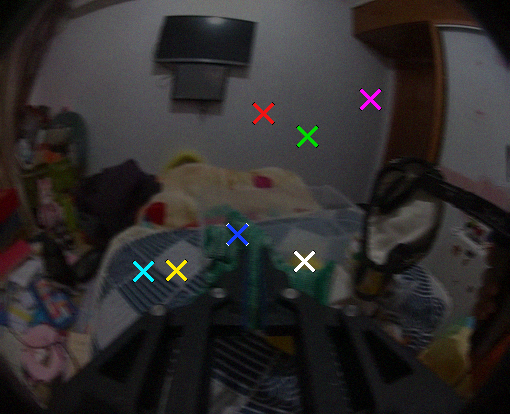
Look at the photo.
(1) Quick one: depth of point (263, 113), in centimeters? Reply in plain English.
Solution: In this image, the depth of point (263, 113) is roughly 148.4 centimetres.
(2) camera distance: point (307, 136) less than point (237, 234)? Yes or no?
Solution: No
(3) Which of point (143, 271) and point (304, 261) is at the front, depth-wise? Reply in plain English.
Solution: Between point (304, 261) and point (143, 271), the nearer to the camera turns out to be point (304, 261).
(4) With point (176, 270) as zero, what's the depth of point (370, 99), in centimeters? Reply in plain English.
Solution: With point (176, 270) set to zero depth, point (370, 99) sits at 142.4 centimetres.
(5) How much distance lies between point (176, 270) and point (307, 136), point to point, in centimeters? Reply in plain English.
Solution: A string stretched from point (176, 270) to point (307, 136) would measure 171.3 centimetres.
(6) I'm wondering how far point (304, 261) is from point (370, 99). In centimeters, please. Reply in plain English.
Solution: Point (304, 261) lies at a distance from point (370, 99) of about 230.6 centimetres.
